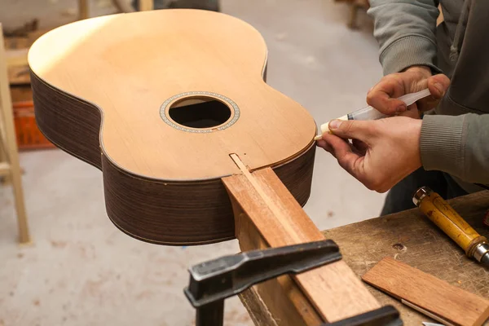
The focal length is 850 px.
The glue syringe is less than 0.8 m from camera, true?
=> no
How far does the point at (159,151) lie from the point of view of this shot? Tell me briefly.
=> Somewhere near 0.96 m.
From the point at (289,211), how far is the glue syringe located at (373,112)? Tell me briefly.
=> About 0.21 m, straight-line.
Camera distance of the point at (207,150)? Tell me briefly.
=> The camera is 0.96 m from the point at (207,150).
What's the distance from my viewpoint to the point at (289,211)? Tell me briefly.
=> It's 0.89 m away.
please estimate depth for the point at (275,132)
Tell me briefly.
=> Looks like 1.00 m.
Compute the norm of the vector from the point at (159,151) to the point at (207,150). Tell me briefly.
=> Just about 0.05 m.
